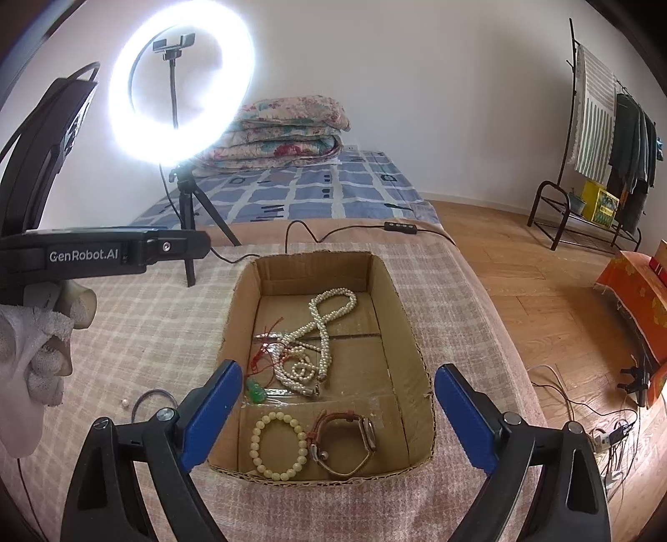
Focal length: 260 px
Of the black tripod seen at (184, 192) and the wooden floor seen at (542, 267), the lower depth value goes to the black tripod.
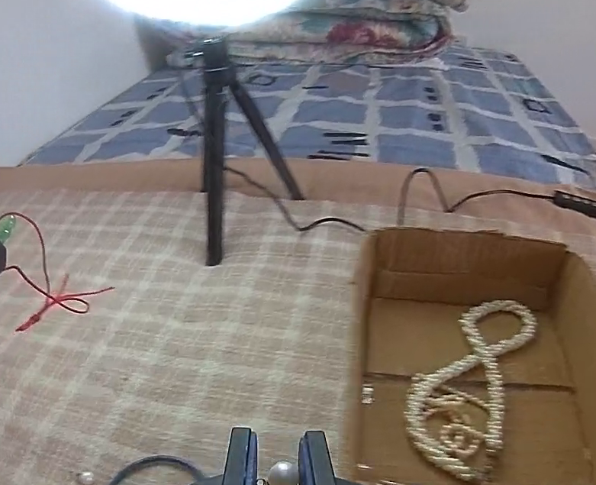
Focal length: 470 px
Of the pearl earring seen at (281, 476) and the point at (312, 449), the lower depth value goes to the point at (312, 449).
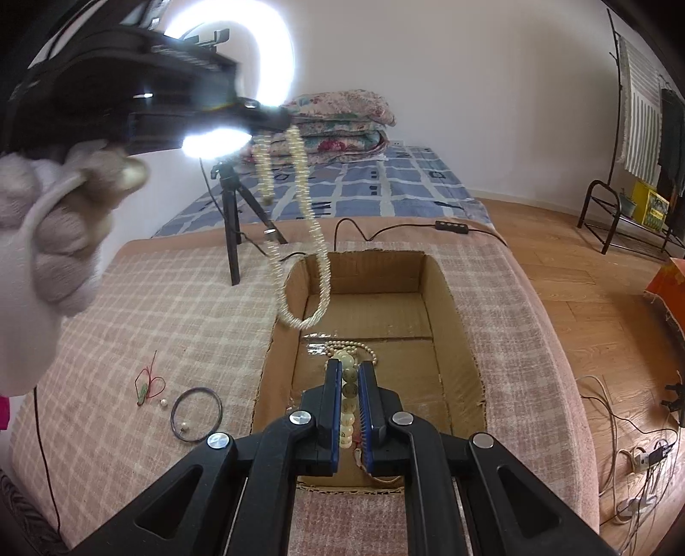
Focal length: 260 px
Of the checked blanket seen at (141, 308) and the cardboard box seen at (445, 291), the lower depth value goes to the cardboard box.
